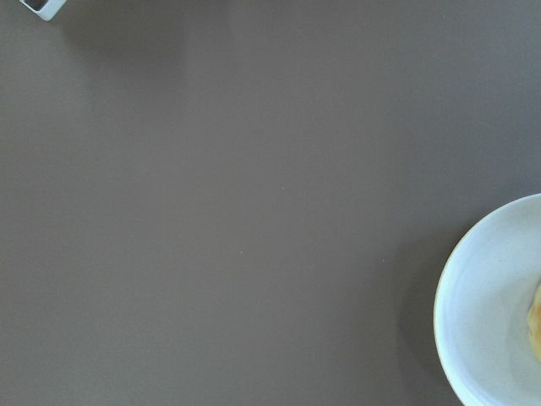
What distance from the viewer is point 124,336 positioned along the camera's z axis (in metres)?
0.34

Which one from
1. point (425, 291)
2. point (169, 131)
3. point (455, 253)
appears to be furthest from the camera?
point (169, 131)

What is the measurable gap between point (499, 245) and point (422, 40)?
0.18 metres

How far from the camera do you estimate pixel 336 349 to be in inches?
12.81

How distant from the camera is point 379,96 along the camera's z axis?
33.9cm

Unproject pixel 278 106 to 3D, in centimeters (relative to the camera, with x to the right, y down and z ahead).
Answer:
(0.7, -8.6, 34.3)

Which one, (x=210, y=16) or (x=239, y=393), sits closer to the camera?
(x=239, y=393)

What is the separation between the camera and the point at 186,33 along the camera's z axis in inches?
13.97

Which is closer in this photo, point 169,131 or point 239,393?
point 239,393

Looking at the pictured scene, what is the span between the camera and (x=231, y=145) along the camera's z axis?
0.34 metres

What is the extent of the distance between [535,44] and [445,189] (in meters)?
0.15

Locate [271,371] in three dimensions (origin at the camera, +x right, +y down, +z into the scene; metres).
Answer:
(0.001, 0.138, 0.326)

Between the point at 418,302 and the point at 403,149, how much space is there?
12.9cm

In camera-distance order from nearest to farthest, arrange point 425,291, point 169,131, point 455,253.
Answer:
point 455,253, point 425,291, point 169,131

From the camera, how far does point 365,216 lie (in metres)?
0.33

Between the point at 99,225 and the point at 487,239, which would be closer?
the point at 487,239

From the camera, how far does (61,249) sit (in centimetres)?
34.7

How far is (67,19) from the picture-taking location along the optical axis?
0.36 metres

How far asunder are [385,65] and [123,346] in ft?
1.09

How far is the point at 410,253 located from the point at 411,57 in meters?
0.17

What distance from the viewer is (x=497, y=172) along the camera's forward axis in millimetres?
329

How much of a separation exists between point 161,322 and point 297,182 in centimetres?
16.8

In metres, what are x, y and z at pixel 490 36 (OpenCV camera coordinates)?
(0.189, -0.145, 0.336)
